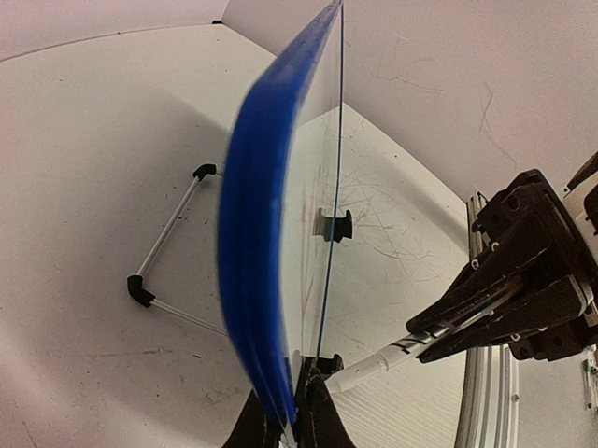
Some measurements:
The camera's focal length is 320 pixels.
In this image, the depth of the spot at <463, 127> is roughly 58.2 cm.
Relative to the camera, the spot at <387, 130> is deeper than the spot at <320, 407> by 59.4 cm.
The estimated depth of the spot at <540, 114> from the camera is 48.6 cm.
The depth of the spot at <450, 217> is 53.6 cm.
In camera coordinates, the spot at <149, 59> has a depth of 41.7 cm.
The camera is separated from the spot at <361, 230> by 38.1 cm.
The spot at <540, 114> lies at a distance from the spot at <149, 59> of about 73.3 cm.
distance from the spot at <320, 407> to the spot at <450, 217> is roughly 55.1 cm
